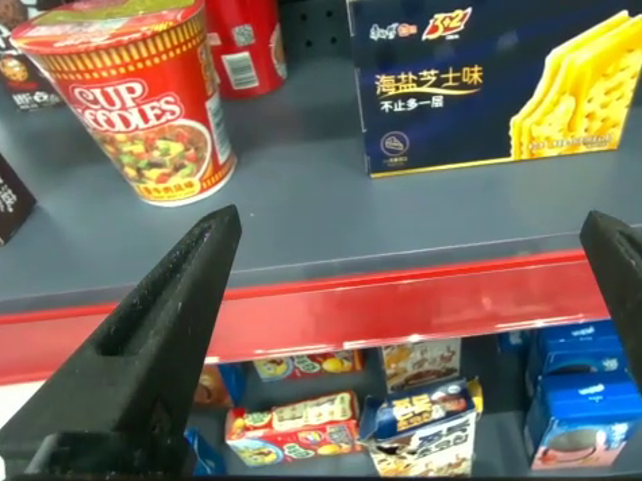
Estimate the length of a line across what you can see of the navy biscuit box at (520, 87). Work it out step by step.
True span ≈ 16.3 cm
Opposite edges: (358, 87), (634, 87)
Apparent span = 634 − 358 = 276 px
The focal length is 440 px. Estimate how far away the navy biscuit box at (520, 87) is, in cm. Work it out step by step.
Distance from the camera = focal length × true span ÷ apparent span = 440 × 16.3 ÷ 276 = 26.0 cm
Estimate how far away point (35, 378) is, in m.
0.245
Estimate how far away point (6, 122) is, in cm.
39.8
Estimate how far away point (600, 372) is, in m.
0.495
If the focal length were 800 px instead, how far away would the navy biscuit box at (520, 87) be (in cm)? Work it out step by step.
Distance from the camera = focal length × true span ÷ apparent span = 800 × 16.3 ÷ 276 = 47.2 cm
